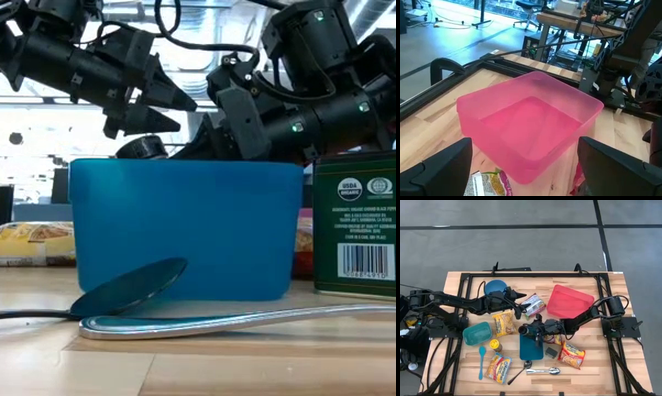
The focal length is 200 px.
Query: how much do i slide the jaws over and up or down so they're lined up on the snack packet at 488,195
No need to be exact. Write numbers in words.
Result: Left thirty-seven millimetres; down one hundred twenty-one millimetres.
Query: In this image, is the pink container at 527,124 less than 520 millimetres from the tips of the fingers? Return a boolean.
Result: True
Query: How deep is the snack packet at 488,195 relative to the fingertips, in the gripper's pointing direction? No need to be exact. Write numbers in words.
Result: Ninety-two millimetres.
